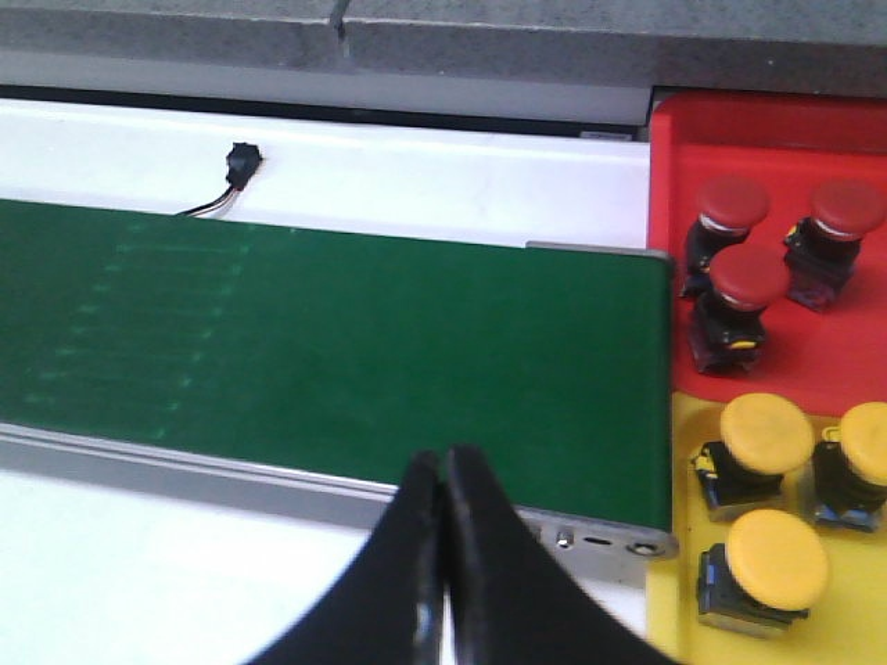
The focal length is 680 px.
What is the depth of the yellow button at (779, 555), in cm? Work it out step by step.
Actual span ≈ 3.6 cm
Endpoints: (757, 600), (798, 518)
Apparent span = √((798 − 757)² + (600 − 518)²) = 92 px
Depth = focal length × actual span ÷ apparent span = 680 × 3.6 ÷ 92 = 26.6 cm
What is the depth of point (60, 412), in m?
0.343
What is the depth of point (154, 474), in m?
0.395
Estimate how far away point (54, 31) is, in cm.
53.8
